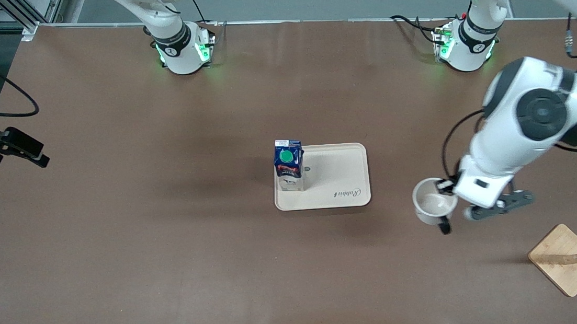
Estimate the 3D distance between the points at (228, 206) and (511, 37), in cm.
121.9
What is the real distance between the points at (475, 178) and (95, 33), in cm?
151.0
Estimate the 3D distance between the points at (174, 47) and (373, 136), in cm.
73.7
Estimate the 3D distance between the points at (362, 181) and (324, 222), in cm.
18.5
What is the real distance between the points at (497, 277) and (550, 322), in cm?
17.7
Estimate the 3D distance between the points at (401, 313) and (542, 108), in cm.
72.5
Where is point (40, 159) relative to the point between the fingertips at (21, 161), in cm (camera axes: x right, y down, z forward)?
5.5, -0.4, -2.4
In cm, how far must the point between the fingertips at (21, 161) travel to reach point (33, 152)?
9.2
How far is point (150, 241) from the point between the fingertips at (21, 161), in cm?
48.0
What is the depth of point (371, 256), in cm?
103.8
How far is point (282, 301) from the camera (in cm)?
100.0
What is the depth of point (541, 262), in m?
1.008
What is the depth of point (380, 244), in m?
1.049
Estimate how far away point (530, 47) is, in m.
1.306
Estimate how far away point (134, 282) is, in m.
1.026
